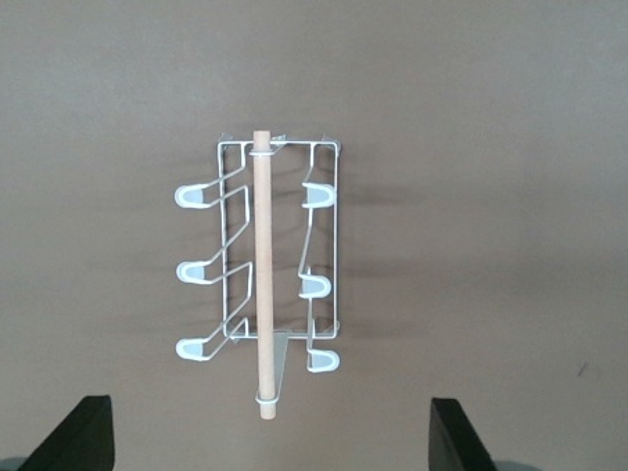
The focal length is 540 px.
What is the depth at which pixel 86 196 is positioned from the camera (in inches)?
24.20

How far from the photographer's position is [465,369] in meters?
0.65

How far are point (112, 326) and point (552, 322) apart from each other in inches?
20.60

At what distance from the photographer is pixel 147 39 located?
1.899 feet

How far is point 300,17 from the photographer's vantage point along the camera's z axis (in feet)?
1.87

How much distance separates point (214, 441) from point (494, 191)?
455 millimetres

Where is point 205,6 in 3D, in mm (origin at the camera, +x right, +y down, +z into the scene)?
(-116, -247, 570)

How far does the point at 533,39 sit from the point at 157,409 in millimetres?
613

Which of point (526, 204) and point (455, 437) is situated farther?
point (526, 204)

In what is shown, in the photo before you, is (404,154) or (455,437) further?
(404,154)

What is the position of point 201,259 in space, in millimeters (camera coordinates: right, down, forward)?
(-131, 28, 627)

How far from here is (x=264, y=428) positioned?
2.197 feet

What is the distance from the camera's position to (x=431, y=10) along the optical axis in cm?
56.7

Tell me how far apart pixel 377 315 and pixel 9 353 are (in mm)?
456

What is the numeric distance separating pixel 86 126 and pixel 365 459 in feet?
1.71

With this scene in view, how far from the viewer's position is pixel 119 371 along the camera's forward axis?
2.159 ft

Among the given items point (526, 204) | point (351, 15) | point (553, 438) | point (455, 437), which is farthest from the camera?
point (553, 438)

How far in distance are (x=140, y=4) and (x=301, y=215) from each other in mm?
288

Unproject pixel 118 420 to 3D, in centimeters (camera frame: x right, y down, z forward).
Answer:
(-24.6, 23.3, 67.2)

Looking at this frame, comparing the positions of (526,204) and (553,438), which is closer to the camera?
(526,204)

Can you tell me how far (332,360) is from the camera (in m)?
0.48

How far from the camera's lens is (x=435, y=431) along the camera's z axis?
0.479ft

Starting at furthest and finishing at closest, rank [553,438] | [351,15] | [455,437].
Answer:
[553,438]
[351,15]
[455,437]
